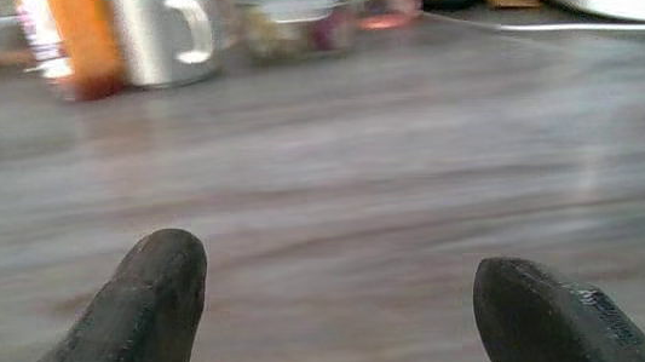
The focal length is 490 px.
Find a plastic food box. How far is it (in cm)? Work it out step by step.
Position in the image: (300, 9)
Opposite edges: (240, 17), (362, 3)
Span in the image = √((362 − 240)² + (17 − 3)²) = 123 px
Physical span ≈ 10.4 cm
Distance from the camera = focal length × physical span ÷ span in the image = 490 × 10.4 ÷ 123 = 41.4 cm
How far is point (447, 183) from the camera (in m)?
0.236
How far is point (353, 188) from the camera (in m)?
0.238
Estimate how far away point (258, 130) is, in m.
0.307
